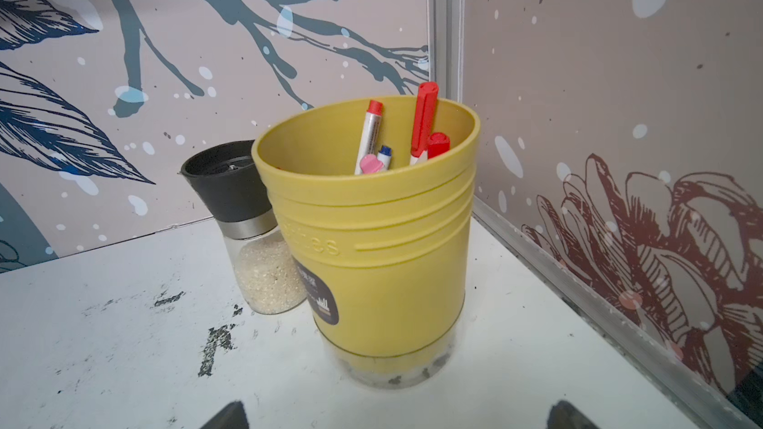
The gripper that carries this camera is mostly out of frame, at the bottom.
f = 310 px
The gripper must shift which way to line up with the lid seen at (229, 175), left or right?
left
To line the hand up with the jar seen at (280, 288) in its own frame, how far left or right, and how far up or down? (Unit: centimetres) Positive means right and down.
(-9.8, 6.3)
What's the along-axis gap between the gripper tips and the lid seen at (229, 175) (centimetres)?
13.4
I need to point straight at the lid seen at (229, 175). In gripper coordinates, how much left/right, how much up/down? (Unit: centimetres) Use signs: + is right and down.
(-10.7, -3.4)
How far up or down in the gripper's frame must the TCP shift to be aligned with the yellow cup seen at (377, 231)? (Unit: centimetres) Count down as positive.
-3.3
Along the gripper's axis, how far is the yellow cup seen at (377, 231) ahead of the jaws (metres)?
0.054
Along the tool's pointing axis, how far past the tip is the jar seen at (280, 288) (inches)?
6.1
